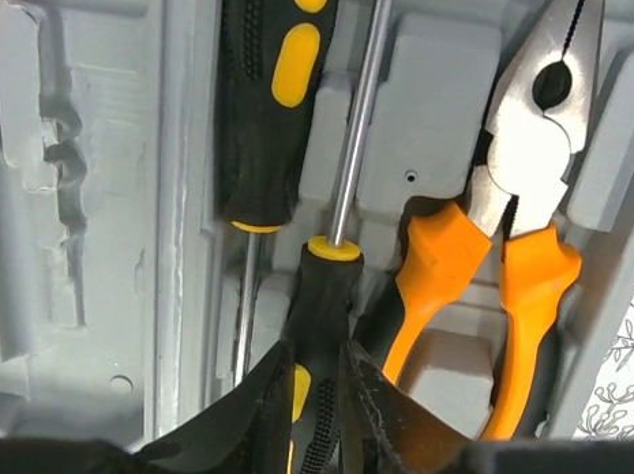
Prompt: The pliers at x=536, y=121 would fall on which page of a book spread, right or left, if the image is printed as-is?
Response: right

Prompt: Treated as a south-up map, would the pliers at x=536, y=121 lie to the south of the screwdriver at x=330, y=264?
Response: yes

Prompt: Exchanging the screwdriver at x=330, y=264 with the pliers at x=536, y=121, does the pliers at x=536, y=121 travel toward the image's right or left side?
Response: left

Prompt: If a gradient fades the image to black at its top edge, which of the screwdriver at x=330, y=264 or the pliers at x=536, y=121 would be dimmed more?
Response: the pliers

